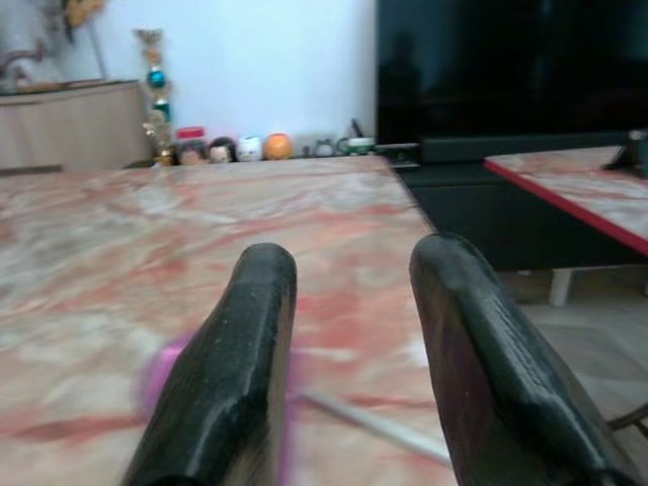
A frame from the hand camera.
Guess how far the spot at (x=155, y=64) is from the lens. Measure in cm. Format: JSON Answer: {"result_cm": 140.9}
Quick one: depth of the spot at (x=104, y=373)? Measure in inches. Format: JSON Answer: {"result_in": 12.0}
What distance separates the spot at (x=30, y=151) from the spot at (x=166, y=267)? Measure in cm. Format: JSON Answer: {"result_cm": 78.8}
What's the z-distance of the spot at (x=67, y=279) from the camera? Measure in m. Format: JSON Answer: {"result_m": 0.448}
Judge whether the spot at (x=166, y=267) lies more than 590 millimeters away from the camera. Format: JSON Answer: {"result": false}
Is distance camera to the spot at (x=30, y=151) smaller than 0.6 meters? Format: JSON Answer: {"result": false}
